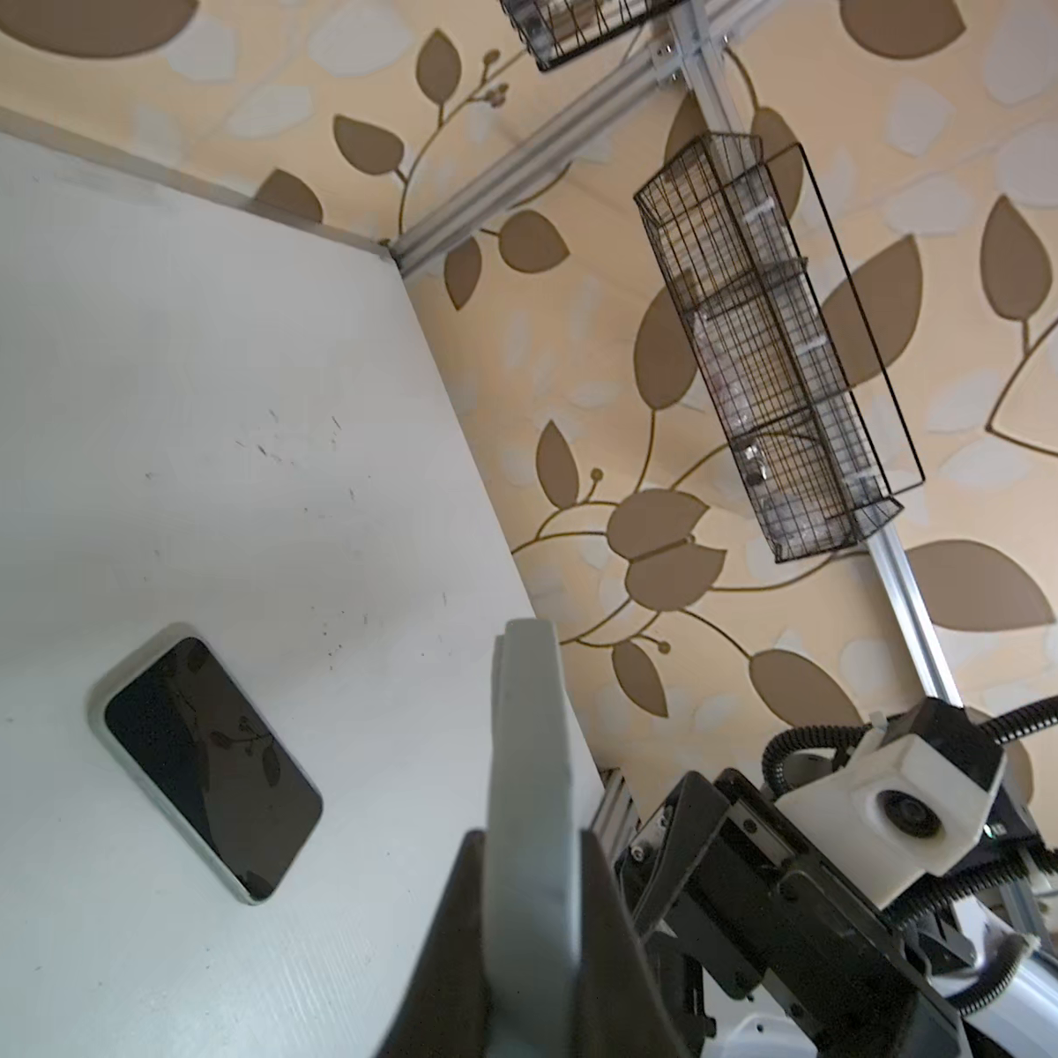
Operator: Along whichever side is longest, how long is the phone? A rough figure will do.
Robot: 148 mm
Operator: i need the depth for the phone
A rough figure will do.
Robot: 349 mm
